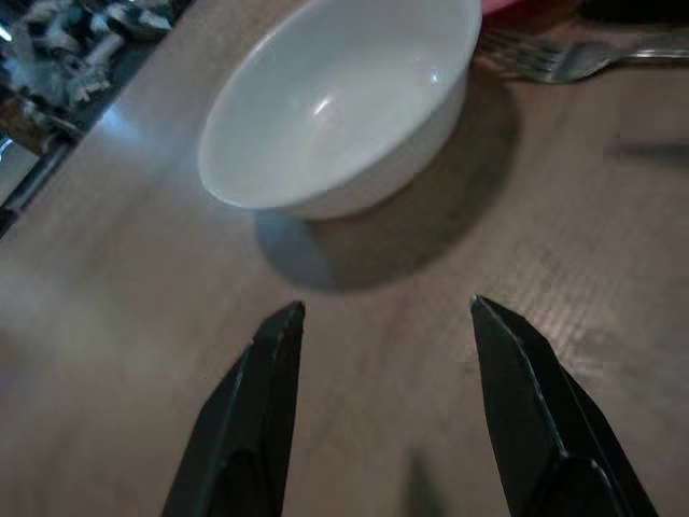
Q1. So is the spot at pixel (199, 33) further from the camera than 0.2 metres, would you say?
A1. yes

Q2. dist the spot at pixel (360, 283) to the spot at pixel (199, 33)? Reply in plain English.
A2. Best guess: 0.399 metres.

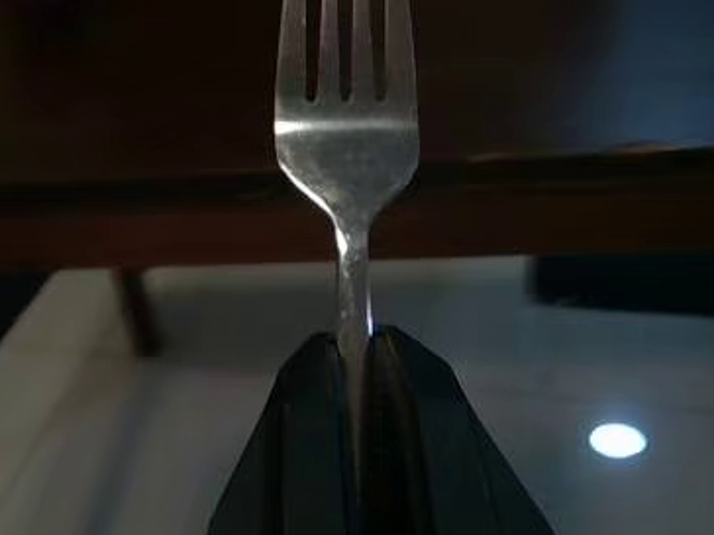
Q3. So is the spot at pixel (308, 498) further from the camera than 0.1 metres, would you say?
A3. no

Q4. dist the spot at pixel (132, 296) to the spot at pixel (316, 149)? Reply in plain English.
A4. Best guess: 1.128 metres.

